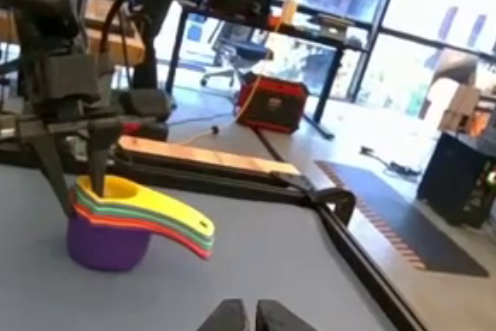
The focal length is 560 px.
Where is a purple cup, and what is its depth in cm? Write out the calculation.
Location: (104, 248)
Opposite edges: (67, 236), (144, 256)
Size in the image = √((144 − 67)² + (256 − 236)²) = 80 px
Real size ≈ 7.4 cm
Depth = focal length × real size / size in the image = 560 × 7.4 / 80 = 51.8 cm
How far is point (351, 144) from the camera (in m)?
4.623
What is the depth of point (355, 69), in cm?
503.1
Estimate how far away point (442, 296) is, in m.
2.562
